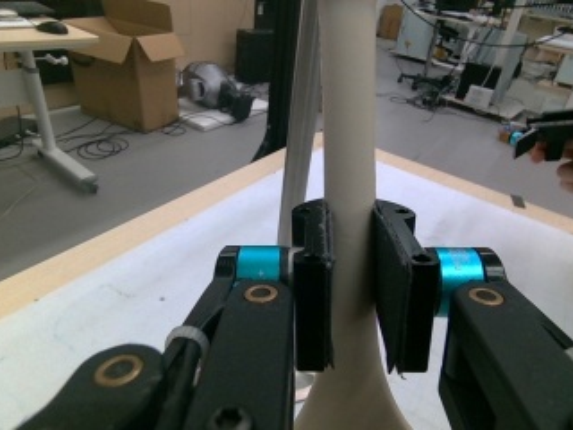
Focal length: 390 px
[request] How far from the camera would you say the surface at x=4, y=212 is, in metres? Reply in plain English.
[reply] Relative to the camera, the surface at x=4, y=212 sits at a depth of 1.58 m.
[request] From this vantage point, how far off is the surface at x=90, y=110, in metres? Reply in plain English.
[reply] The camera's distance to the surface at x=90, y=110 comes out to 2.43 m.
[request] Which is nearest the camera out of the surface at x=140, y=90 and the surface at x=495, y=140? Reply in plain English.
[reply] Of the surface at x=140, y=90 and the surface at x=495, y=140, the lower depth value goes to the surface at x=140, y=90.
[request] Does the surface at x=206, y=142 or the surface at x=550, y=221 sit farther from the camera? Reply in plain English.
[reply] Given the surface at x=206, y=142 and the surface at x=550, y=221, the farther one from the lens is the surface at x=206, y=142.
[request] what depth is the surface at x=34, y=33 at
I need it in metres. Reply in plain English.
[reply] Along the camera's viewing axis, the surface at x=34, y=33 is 1.38 m out.
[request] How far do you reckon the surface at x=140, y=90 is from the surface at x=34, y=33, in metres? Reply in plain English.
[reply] The distance separating the surface at x=140, y=90 and the surface at x=34, y=33 is roughly 0.80 m.
